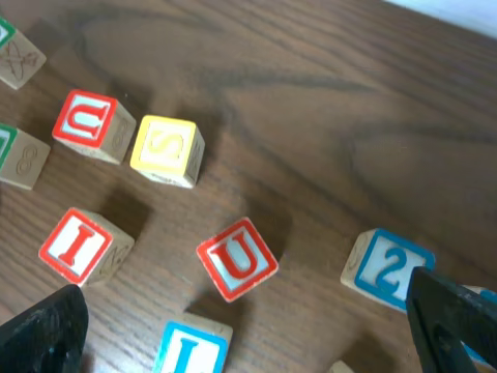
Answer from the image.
Sideways distance, fingertips to the wooden block at 4,154 (cm)? Digits only. Use signs: + is right. -> -13
Determine the axial distance between the fingertips and the wooden block at 4,154. [cm] Digits only. -> 10
Advance the TCP 10 cm along its approach direction: would it remain short of the cube at 238,260? Answer yes or no. -> No.
In the gripper's frame, what's the up/down move from the current aim to the wooden block at 4,154 (cm)? Digits only. Positive means down. -> -1
